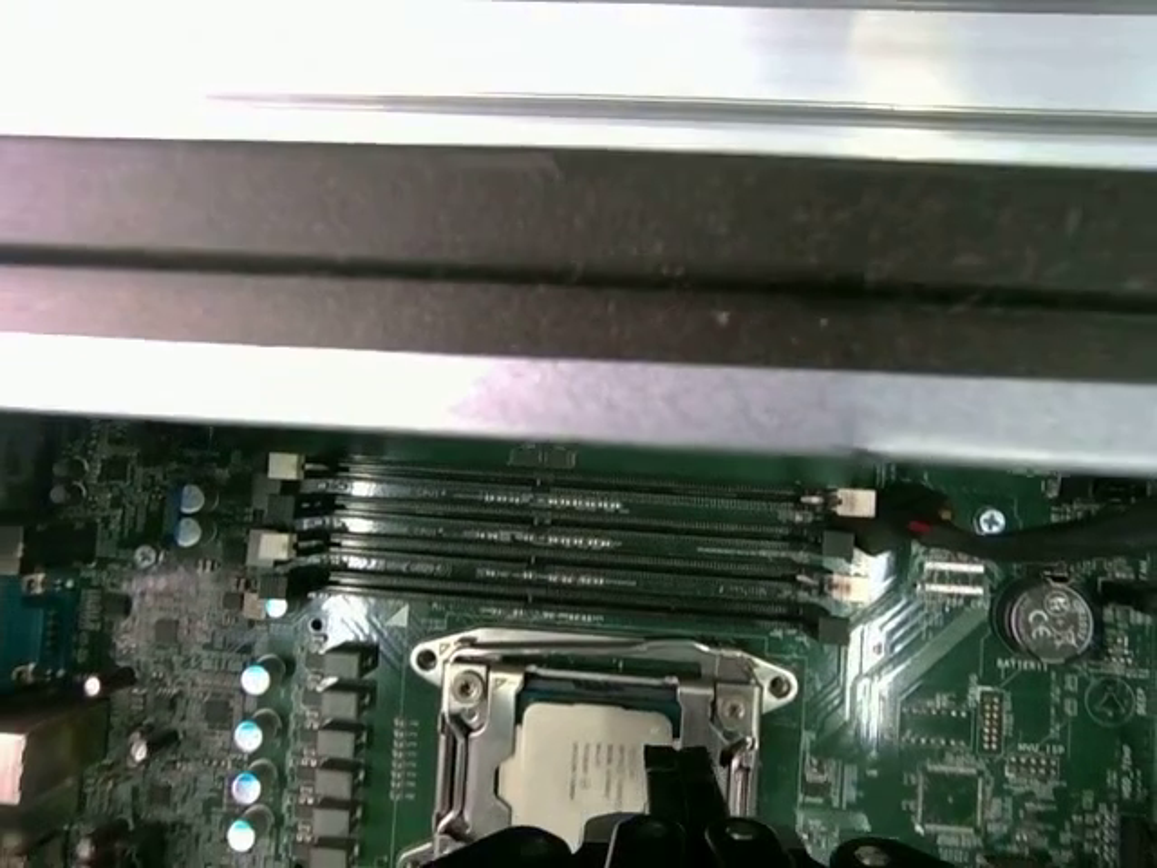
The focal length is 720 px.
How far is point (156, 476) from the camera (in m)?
0.191
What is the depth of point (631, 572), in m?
0.189
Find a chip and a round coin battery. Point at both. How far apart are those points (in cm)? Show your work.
Chip: at (577, 769), depth ≈ 18.5 cm
Round coin battery: at (1049, 617), depth ≈ 18.3 cm
Offset across the image ≈ 12.8 cm
Depth offset = 18.5 - 18.3 = 0.2 cm
Total distance = sqrt(offset across the image^2 + depth offset^2) = sqrt(12.8^2 + 0.2^2) = 12.8 cm
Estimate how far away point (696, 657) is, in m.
0.189
